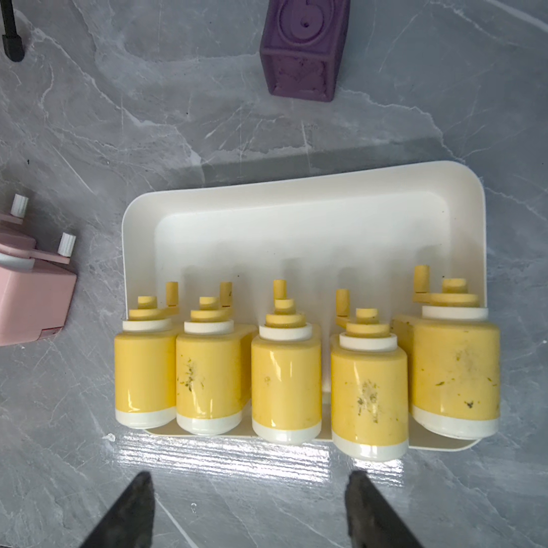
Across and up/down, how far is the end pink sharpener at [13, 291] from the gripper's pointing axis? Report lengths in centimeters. Go 19.0 cm to the left and 3.0 cm down.
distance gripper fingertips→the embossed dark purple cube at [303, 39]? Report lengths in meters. My estimate: 0.264 m.
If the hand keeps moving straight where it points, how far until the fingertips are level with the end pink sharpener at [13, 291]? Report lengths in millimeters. That'd be 178 mm.
